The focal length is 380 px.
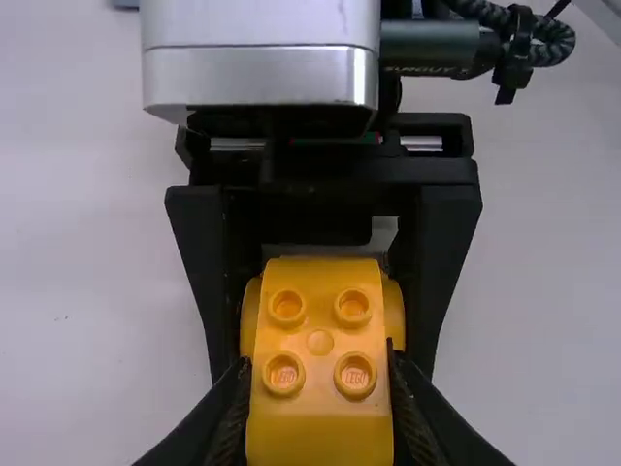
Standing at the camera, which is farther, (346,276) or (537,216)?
(537,216)

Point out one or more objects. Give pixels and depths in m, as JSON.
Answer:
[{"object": "yellow block", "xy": [320, 335], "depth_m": 0.091}]

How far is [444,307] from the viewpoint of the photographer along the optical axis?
11.5cm

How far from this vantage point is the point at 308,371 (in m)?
0.086

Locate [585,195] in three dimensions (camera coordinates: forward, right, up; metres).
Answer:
(0.213, 0.151, 0.023)

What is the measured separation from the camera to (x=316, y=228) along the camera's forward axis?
0.526 feet

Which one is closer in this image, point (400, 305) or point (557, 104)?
point (400, 305)

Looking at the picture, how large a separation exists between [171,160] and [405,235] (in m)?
0.155

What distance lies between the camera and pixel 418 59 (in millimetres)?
89

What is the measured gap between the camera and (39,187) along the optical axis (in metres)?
0.206

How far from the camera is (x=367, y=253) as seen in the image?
18.3cm

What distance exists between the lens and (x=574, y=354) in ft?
0.502

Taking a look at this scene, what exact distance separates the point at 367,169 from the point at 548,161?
6.80 inches

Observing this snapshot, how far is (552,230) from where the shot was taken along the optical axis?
7.70 inches

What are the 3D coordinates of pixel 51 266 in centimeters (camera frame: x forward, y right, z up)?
(17.4, -12.4, -1.4)

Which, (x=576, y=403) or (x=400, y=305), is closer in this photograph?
(x=400, y=305)

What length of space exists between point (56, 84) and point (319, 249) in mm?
243

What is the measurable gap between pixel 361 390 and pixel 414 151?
0.079 meters
